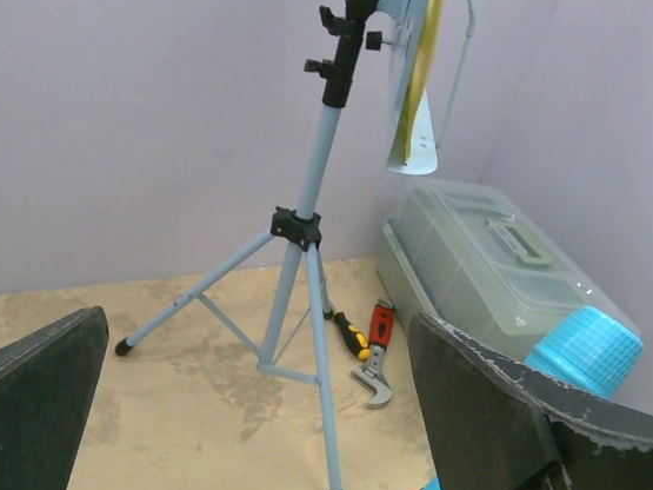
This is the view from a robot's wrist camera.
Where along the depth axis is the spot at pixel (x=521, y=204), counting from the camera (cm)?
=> 101.8 centimeters
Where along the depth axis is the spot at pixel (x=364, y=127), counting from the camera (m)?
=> 0.880 meters
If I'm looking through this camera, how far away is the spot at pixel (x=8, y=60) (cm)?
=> 56.3 centimeters
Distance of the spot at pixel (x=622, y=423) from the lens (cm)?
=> 7.5 centimeters
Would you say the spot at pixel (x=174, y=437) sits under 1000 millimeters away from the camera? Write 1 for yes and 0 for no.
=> 1
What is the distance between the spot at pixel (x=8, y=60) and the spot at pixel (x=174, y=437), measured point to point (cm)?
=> 49.3 centimeters
